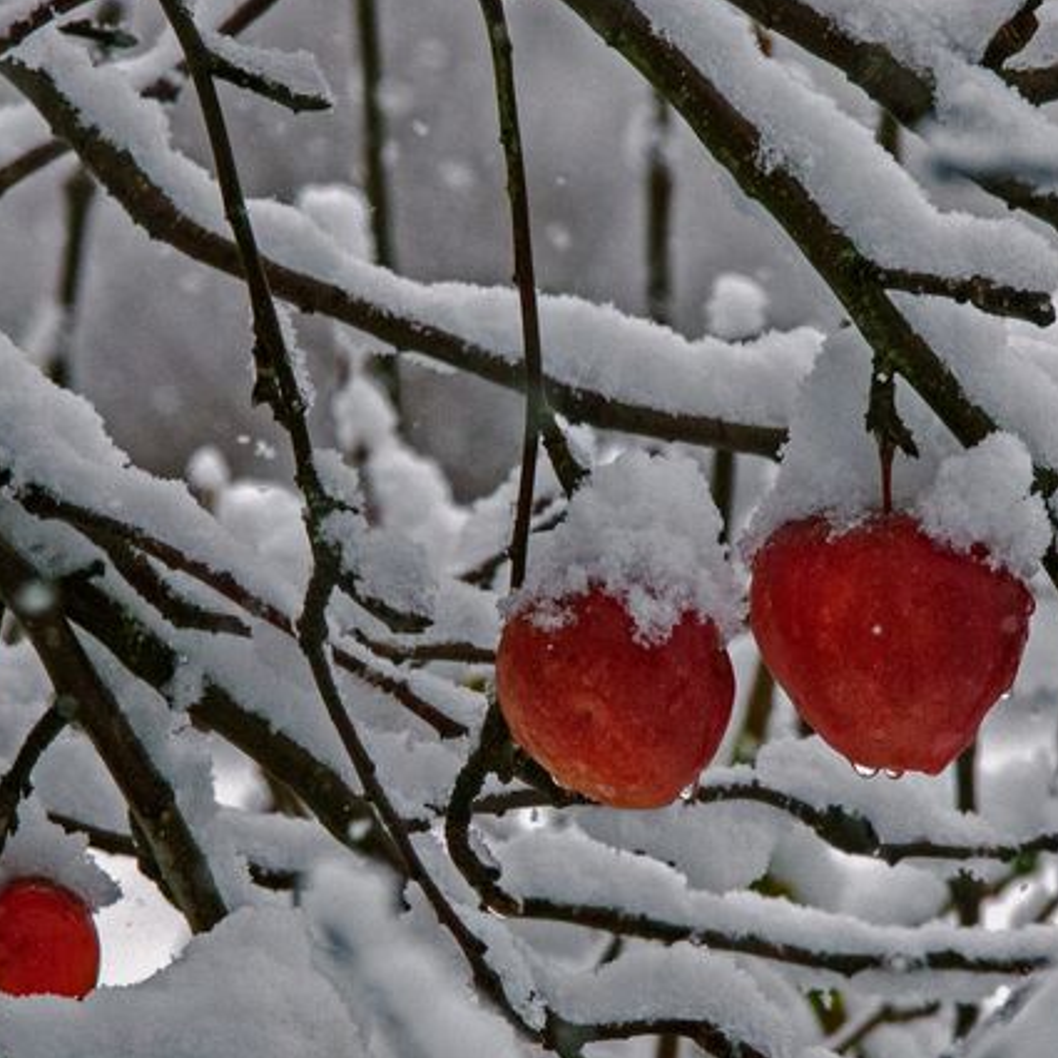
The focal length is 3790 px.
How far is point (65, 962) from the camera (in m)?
1.157
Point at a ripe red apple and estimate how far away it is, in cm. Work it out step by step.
Location: (887, 638)
Endpoints: (755, 561), (997, 700)
Apparent size = sqrt((997 - 755)^2 + (700 - 561)^2) = 279 px
Physical size: about 7.5 cm
Distance = focal length * physical size / apparent size = 3790 * 7.5 / 279 = 101.9 cm
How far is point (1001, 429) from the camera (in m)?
0.969
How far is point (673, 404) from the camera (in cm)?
118.3
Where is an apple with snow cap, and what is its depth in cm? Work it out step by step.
Location: (623, 638)
Endpoints: (603, 805), (646, 454)
Apparent size = sqrt((646 - 603)^2 + (805 - 454)^2) = 354 px
Physical size: about 9.7 cm
Distance = focal length * physical size / apparent size = 3790 * 9.7 / 354 = 103.9 cm
